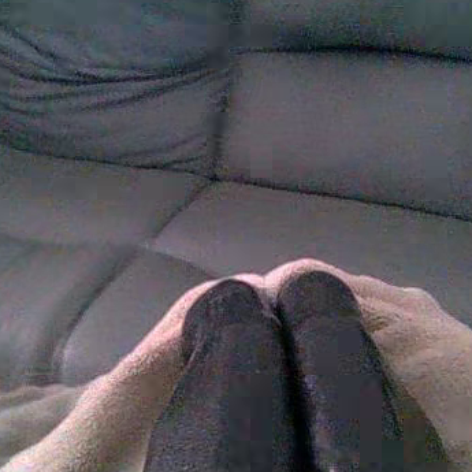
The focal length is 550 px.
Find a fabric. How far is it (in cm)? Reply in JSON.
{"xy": [372, 127], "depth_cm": 92.1}
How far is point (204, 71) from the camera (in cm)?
102.0
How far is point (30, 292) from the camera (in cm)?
68.6
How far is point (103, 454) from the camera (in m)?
0.090
